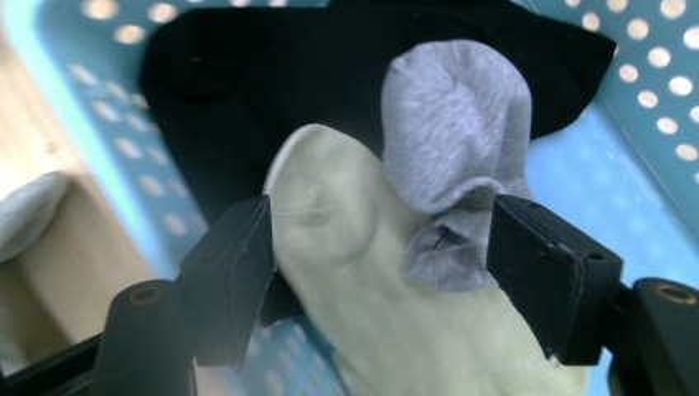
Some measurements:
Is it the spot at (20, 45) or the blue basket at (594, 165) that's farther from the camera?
blue basket at (594, 165)

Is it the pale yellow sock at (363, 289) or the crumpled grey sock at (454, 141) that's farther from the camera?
pale yellow sock

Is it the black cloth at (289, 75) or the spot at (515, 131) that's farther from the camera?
black cloth at (289, 75)

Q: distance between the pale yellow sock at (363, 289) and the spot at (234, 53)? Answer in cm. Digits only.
12.8

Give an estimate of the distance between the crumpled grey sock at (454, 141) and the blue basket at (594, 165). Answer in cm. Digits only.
10.0

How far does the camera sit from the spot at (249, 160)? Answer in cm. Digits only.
16.5

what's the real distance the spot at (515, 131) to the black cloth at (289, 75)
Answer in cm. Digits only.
11.0

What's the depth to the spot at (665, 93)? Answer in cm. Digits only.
15.9

